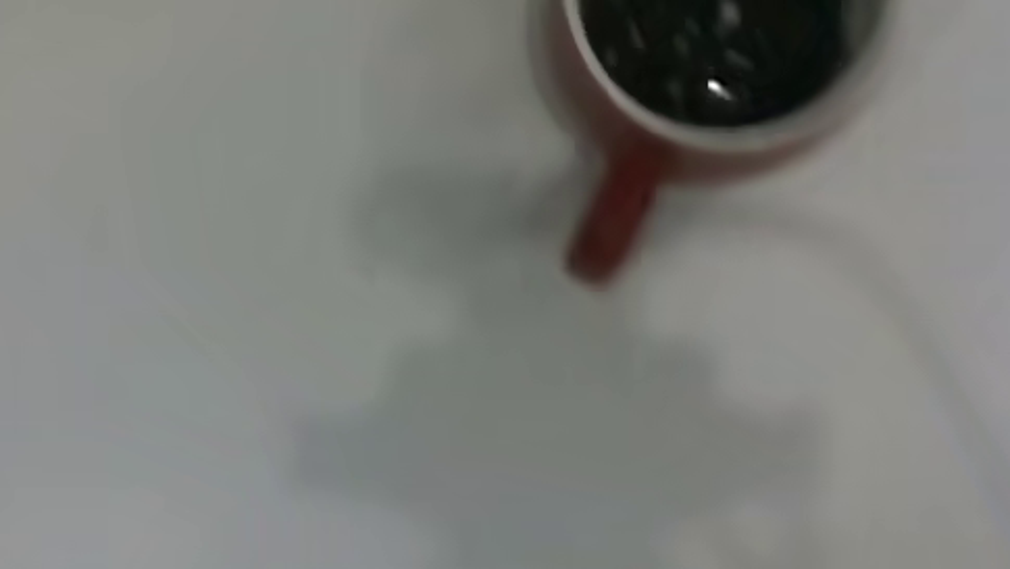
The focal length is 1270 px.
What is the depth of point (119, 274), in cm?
43.3
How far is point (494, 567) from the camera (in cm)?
42.1
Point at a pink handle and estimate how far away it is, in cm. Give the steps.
Pixel: (617, 211)
Endpoints: (593, 202), (642, 227)
Apparent size = √((642 - 593)² + (227 - 202)²) = 55 px
Actual size ≈ 1.5 cm
Distance = focal length · actual size / apparent size = 1270 · 1.5 / 55 = 34.6 cm
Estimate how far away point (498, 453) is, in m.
0.417
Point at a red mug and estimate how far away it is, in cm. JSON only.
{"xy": [650, 149], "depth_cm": 32.9}
